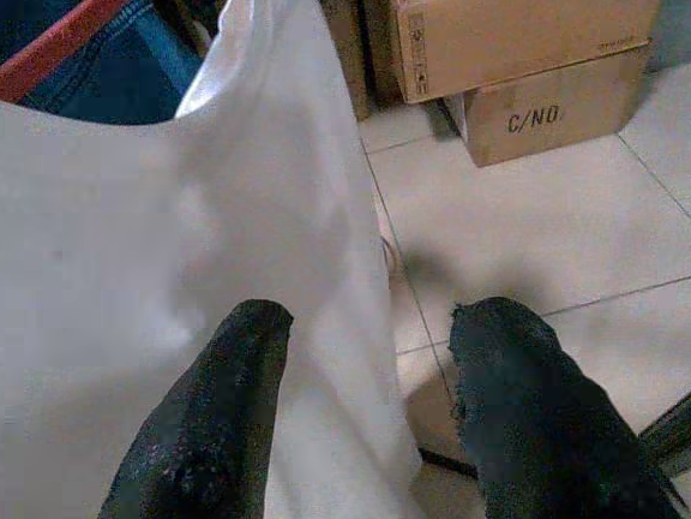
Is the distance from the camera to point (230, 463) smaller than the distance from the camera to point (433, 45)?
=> Yes
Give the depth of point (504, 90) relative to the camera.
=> Roughly 913mm.
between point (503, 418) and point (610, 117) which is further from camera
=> Point (610, 117), I'd say.
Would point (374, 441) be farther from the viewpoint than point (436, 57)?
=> No
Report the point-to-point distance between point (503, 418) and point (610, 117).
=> Best guess: 1110mm.
